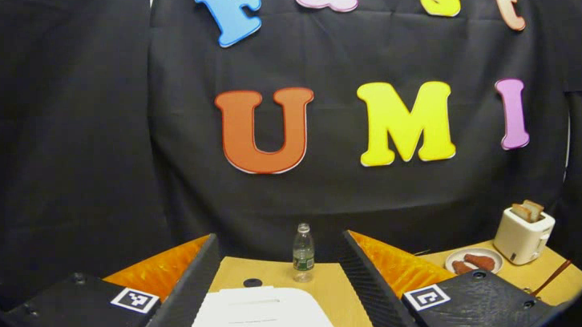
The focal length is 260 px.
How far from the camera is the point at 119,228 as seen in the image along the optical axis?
2.122 ft

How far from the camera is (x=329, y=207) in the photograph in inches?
30.07

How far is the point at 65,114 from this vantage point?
47.8 centimetres

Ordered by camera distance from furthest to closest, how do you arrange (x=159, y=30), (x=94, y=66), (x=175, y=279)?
(x=159, y=30) > (x=94, y=66) > (x=175, y=279)

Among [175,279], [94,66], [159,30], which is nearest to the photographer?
[175,279]

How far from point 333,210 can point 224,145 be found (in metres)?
0.401

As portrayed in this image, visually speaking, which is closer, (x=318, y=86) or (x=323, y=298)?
(x=323, y=298)

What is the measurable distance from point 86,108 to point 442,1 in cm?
122.0

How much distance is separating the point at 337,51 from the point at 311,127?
0.276 metres

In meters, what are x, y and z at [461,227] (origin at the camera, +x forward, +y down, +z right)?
(0.749, 0.286, 0.605)

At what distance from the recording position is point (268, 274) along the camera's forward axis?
26.43 inches

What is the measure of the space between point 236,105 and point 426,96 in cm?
59.1

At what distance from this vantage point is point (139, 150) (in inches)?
27.80

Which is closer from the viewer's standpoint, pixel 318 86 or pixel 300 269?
pixel 300 269

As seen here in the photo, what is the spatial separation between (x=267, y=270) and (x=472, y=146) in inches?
30.34

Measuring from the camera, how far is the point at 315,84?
0.723m

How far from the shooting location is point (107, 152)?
2.008 feet

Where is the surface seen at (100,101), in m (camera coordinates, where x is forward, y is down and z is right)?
(0.570, -0.180, -0.553)

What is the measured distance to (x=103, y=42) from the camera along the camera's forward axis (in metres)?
0.528

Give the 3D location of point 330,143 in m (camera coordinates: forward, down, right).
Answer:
(0.743, -0.066, 0.117)

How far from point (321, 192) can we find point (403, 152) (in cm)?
28.2

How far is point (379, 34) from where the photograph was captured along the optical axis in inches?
26.17

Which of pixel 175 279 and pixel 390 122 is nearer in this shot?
pixel 175 279
